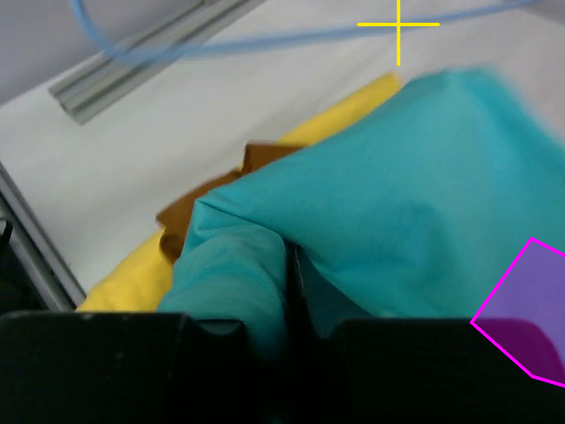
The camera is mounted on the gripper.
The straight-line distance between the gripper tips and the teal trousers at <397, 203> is 0.06 meters.
